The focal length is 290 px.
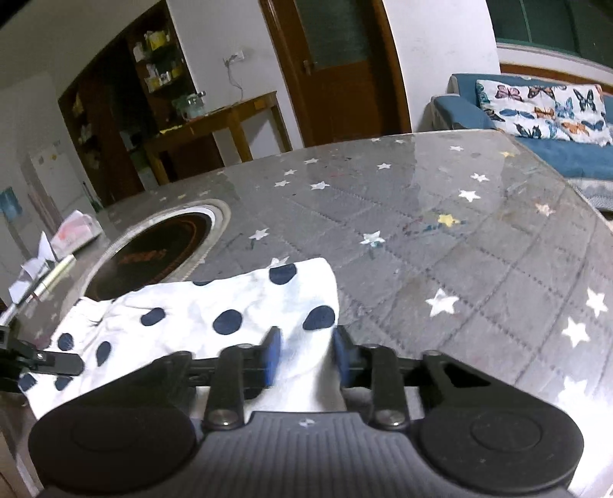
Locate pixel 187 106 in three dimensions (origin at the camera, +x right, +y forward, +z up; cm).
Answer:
(-89.7, 178.0, 120.2)

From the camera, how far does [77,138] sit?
262.7 cm

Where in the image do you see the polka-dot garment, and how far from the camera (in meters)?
(199, 314), 0.174 meters

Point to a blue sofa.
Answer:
[567, 153]

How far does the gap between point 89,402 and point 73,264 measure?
63.6 centimetres

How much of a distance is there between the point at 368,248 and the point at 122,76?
13.137 ft

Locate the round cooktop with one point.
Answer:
(153, 253)

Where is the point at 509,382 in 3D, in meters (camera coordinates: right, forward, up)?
(0.110, 0.116, -0.063)

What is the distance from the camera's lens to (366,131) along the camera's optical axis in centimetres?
215.7

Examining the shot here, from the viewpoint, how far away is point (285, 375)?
0.438 feet

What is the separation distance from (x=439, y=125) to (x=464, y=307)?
5.416ft

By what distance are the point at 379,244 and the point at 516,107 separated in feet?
6.145

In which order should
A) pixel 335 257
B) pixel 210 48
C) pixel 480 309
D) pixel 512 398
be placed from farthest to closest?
1. pixel 210 48
2. pixel 335 257
3. pixel 480 309
4. pixel 512 398

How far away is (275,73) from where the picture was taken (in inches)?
71.94

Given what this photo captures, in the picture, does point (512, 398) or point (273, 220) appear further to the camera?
point (273, 220)

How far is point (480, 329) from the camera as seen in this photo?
148 mm

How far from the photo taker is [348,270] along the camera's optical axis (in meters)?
0.227

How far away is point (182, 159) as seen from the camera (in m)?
2.563

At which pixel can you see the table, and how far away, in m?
(440, 238), 0.226 m

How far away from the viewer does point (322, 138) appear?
7.515 feet
